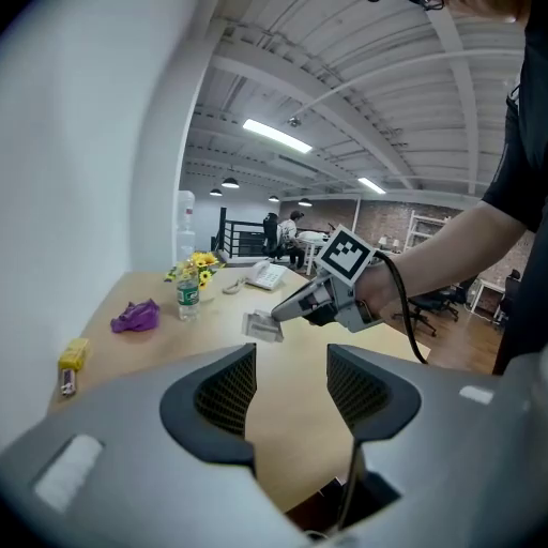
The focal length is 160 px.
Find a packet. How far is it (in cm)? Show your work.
Pixel: (263, 326)
Edges: (243, 320), (281, 331)
Span in the image = sqrt((281 - 243)^2 + (331 - 320)^2) = 40 px
True span ≈ 6.7 cm
Depth = focal length * true span / span in the image = 160 * 6.7 / 40 = 26.8 cm
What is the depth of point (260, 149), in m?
3.640
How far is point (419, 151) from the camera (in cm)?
221.9
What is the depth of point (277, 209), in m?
5.564
